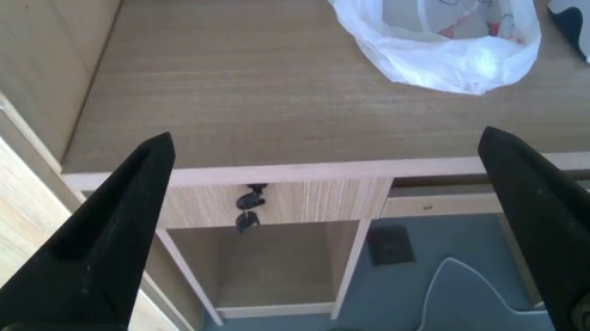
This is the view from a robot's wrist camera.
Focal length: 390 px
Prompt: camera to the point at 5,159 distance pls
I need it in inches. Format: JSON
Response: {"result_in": 12.4}

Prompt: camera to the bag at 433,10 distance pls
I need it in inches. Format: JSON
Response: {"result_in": 19.4}

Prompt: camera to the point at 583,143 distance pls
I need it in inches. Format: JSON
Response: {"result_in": 15.0}

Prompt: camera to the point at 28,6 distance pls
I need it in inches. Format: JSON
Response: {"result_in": 12.4}

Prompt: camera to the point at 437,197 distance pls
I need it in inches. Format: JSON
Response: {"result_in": 17.9}

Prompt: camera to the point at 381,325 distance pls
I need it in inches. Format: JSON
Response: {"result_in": 37.9}

